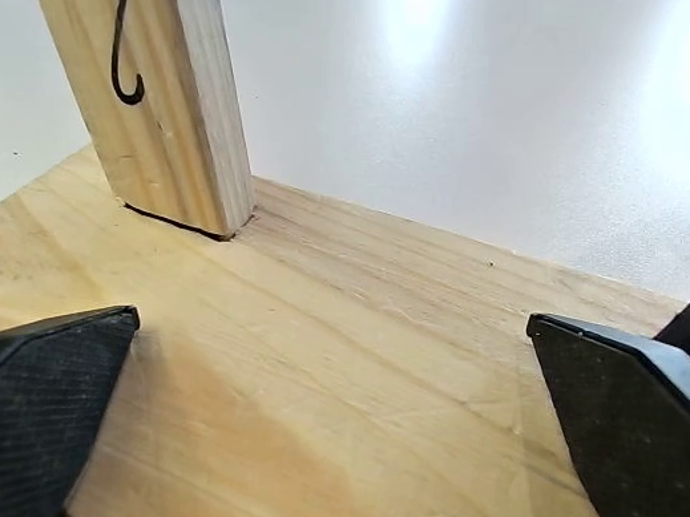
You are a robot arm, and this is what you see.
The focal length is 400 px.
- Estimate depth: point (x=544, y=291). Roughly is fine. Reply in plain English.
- Depth: 0.12 meters.
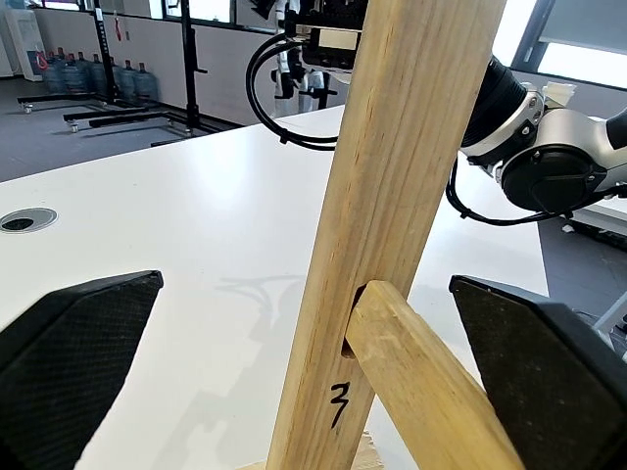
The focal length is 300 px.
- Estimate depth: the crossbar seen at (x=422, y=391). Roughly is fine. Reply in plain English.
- Depth: 0.08 meters.
